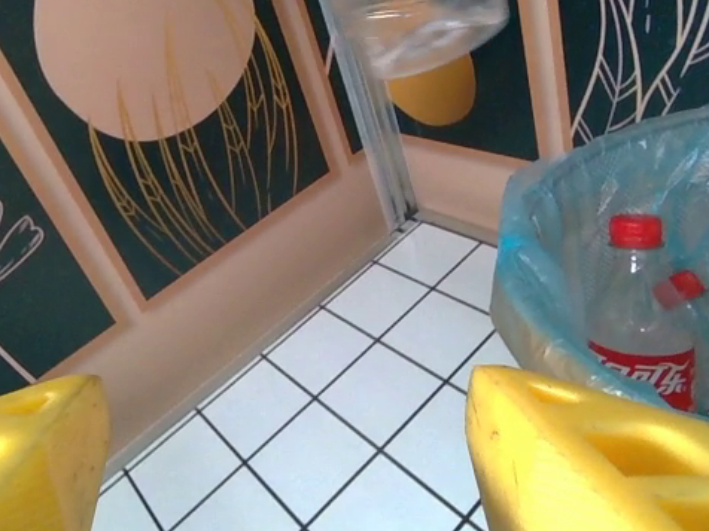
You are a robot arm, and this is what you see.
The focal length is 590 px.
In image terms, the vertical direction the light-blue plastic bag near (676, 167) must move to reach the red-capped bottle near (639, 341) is down.
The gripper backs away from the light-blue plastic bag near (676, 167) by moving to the left.
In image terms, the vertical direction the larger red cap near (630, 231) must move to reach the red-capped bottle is down.
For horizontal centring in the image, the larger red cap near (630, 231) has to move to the left.
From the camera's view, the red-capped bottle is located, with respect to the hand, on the right.
